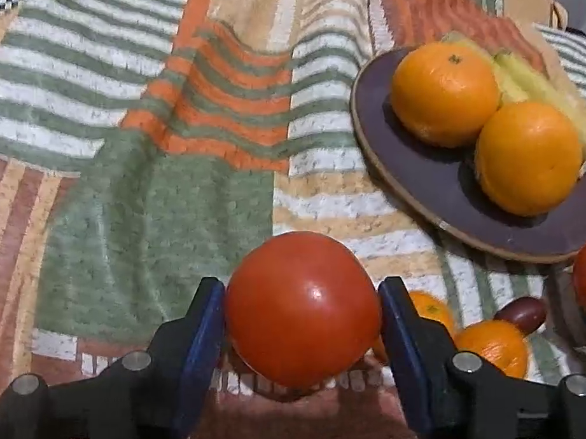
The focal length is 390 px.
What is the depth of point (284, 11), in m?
0.314
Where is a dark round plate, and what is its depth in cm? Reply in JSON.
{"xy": [435, 180], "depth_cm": 20.9}
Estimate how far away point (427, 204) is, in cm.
18.7
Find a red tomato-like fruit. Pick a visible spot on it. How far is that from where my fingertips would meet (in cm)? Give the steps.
Where the fingertips would meet: at (303, 289), depth ≈ 13.1 cm
Red tomato-like fruit: at (301, 300), depth ≈ 9.7 cm
Ahead = object depth - fingertip depth = 9.7 - 13.1 = -3.4 cm
Right of the fingertips ≈ -0.1 cm
Down from the fingertips ≈ -0.6 cm
Straight-line distance = √(ahead² + right² + down²) = √((-3.4)² + (-0.1)² + (-0.6)²) = 3.5 cm
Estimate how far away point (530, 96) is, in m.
0.240
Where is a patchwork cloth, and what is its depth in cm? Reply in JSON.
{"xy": [103, 148], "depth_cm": 16.9}
